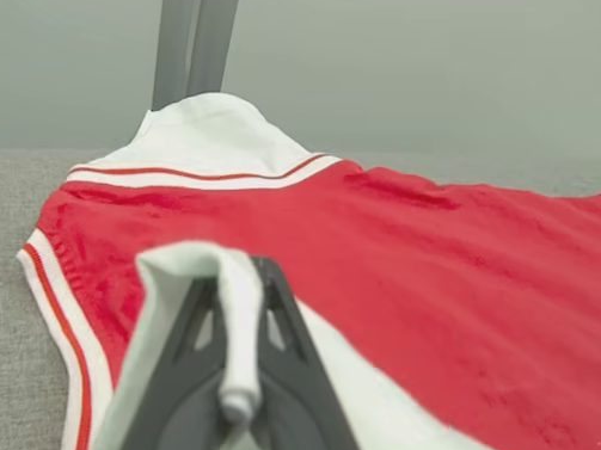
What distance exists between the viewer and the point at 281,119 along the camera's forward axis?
706 mm

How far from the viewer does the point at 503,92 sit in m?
0.810

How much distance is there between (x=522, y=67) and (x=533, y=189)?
434 millimetres

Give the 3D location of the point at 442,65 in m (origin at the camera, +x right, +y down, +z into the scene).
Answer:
(0.171, -0.195, 0.743)

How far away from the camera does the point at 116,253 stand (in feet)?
0.773

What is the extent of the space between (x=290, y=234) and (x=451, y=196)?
113 mm

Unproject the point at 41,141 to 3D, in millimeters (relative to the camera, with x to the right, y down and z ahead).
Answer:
(-281, -92, 601)

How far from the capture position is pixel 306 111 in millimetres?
713

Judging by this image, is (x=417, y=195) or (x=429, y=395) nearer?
(x=429, y=395)

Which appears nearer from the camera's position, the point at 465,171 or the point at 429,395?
the point at 429,395

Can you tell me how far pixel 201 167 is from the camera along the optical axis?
0.318 metres

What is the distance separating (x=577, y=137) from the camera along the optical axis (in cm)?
92.8

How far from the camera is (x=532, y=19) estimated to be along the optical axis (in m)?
0.750

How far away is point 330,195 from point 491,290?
95mm

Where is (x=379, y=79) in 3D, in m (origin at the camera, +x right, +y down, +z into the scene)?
(0.093, -0.175, 0.721)

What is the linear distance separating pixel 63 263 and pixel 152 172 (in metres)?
0.087

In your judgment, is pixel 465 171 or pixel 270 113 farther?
pixel 270 113

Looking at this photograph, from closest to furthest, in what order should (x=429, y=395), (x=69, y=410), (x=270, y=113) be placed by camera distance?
(x=69, y=410)
(x=429, y=395)
(x=270, y=113)

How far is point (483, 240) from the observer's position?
32.4 centimetres

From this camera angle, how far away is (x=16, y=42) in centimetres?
53.0

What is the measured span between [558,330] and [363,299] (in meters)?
0.090

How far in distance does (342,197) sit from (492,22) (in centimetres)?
50.8

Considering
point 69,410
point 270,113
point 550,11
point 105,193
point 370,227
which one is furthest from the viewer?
point 550,11
